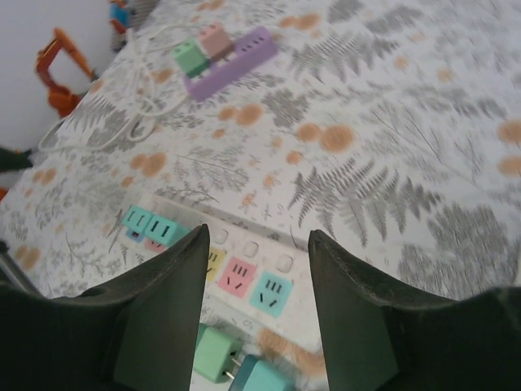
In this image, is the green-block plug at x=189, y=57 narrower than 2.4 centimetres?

Nope

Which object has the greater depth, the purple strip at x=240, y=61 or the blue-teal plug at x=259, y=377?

The purple strip

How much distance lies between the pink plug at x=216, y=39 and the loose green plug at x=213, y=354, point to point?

~43.4 centimetres

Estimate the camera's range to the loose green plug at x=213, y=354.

~30.0 centimetres

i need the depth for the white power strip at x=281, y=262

~31.0 centimetres

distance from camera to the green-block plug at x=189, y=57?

~49.8 centimetres

